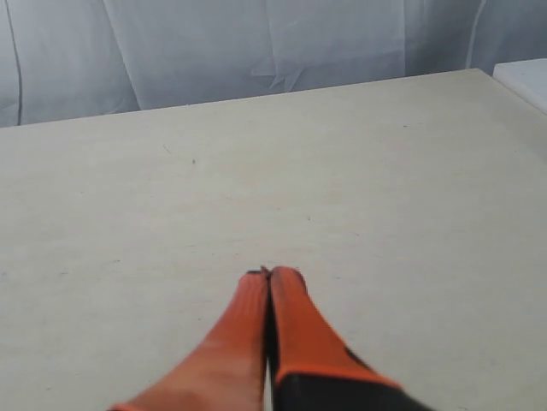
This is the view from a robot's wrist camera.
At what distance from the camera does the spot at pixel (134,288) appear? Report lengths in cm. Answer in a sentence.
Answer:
Measured from the camera, the spot at pixel (134,288) is 36.3cm away.
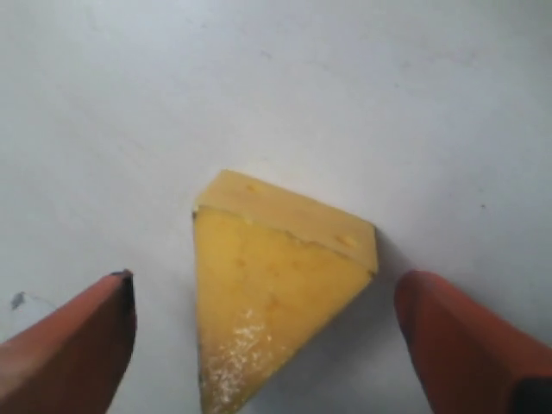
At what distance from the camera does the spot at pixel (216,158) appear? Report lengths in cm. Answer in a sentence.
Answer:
Measured from the camera, the spot at pixel (216,158) is 13.8cm away.
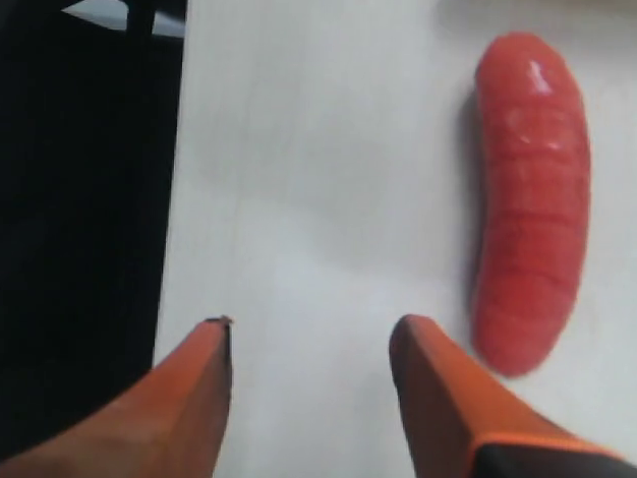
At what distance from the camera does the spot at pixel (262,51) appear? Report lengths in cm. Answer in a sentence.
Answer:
Measured from the camera, the spot at pixel (262,51) is 16.7cm away.
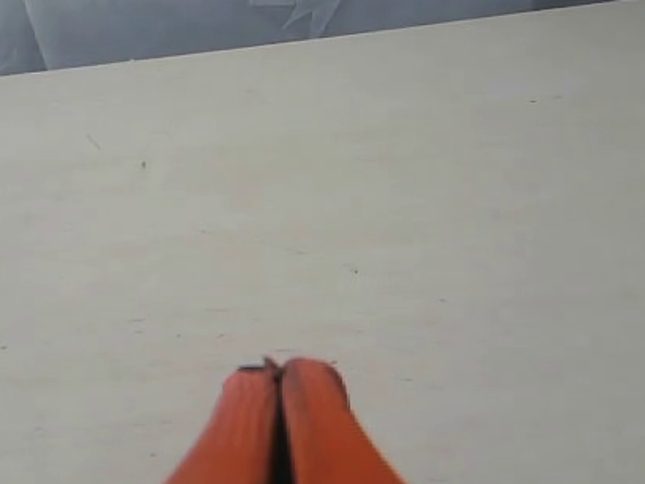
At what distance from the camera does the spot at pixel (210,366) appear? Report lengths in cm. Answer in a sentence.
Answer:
Measured from the camera, the spot at pixel (210,366) is 36.8cm away.
